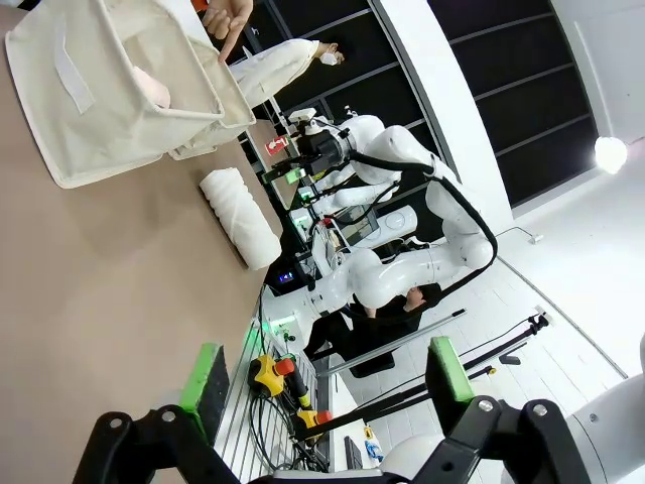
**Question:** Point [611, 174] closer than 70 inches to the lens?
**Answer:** no

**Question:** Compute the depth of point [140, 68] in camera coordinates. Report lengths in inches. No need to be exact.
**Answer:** 20 inches

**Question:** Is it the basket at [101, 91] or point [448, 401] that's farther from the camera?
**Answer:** the basket at [101, 91]

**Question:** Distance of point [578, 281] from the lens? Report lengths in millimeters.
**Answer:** 2947 millimeters

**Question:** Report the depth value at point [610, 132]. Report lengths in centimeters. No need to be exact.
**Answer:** 375 centimeters

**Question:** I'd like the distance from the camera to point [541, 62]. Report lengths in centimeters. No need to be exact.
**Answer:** 382 centimeters

